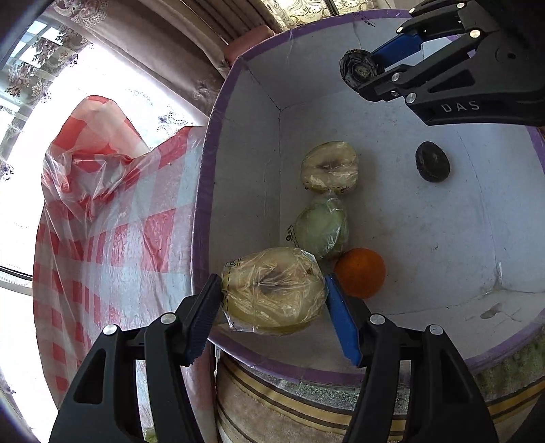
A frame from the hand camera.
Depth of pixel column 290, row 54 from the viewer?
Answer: approx. 20.0 cm
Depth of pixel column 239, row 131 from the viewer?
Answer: approx. 20.2 cm
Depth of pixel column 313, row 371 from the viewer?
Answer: approx. 8.5 cm
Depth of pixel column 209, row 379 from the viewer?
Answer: approx. 12.6 cm
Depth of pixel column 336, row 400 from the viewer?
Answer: approx. 8.3 cm
